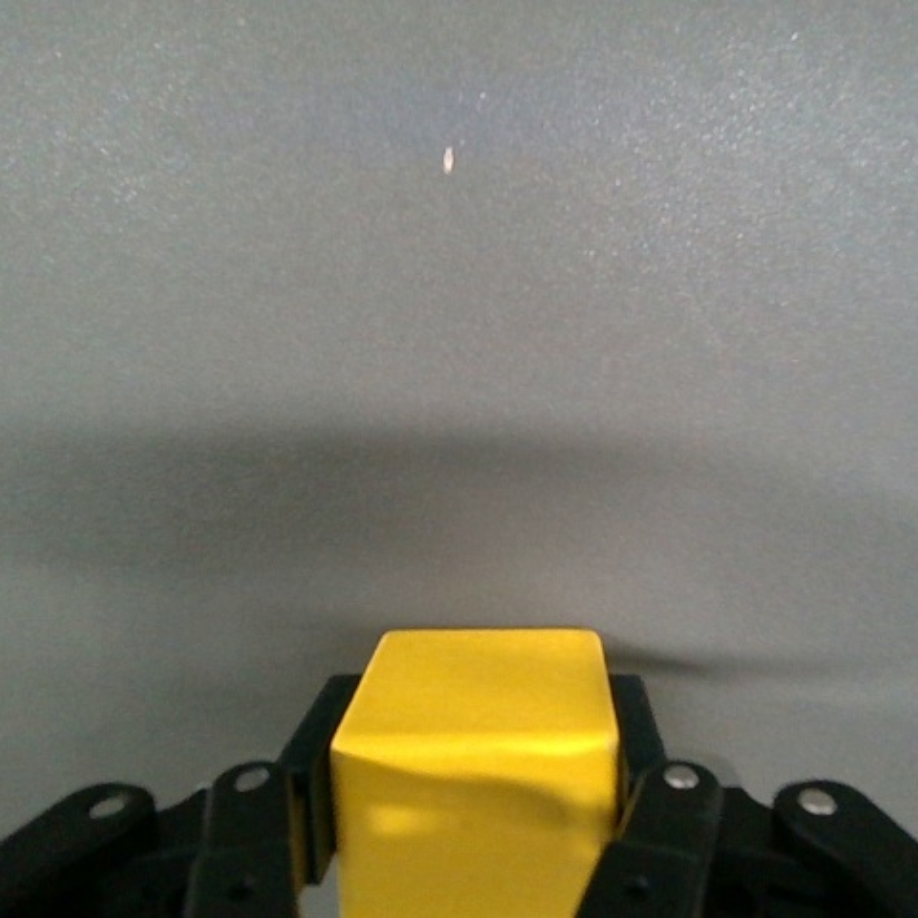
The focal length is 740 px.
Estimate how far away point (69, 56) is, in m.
0.152
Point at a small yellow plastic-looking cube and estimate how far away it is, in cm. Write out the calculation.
Position in the image: (477, 741)
Endpoints: (333, 773), (618, 773)
Apparent size = 618 - 333 = 285 px
Real size ≈ 4.8 cm
Depth = focal length * real size / apparent size = 740 * 4.8 / 285 = 12.5 cm
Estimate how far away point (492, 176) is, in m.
0.155
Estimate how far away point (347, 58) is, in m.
0.152
